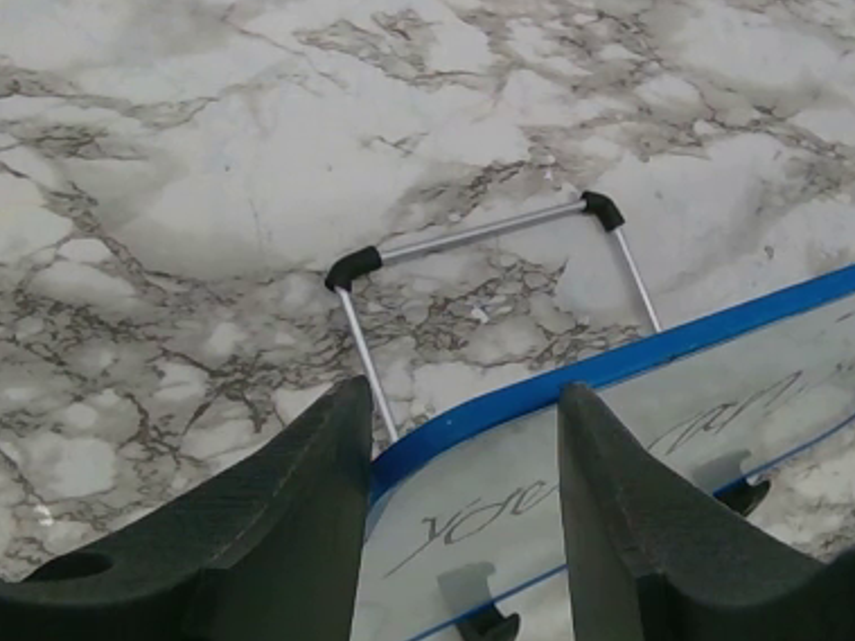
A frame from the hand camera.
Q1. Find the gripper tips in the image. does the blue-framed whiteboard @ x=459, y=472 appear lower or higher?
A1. Lower.

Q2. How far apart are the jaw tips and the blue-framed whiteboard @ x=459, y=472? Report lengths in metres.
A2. 0.022 m.

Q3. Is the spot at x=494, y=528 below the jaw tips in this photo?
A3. Yes.

